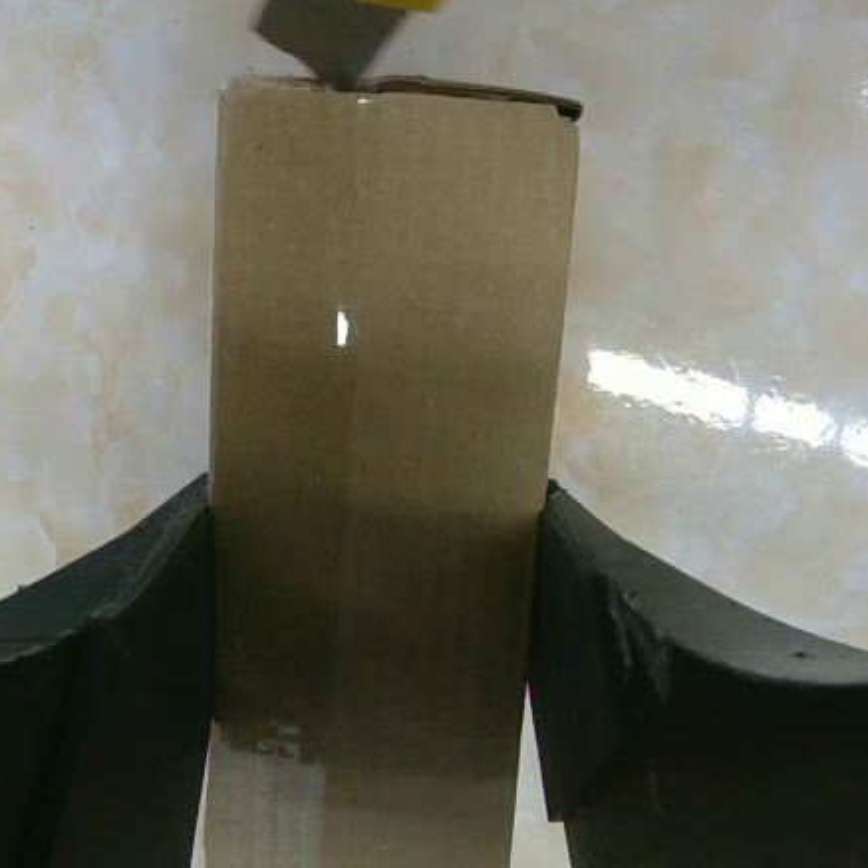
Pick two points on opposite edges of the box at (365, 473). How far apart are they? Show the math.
Physical size ≈ 5.0 cm
Edge pixels: (211, 469), (544, 479)
Size in the image = √((544 − 211)² + (479 − 469)²) = 333 px
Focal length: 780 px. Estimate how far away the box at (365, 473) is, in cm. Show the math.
Distance = focal length × physical size / size in the image = 780 × 5.0 / 333 = 11.7 cm
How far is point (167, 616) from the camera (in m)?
0.10
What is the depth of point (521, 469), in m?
0.12
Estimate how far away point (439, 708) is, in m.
0.12
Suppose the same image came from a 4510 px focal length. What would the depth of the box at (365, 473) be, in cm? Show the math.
Distance = focal length × physical size / size in the image = 4510 × 5.0 / 333 = 67.7 cm
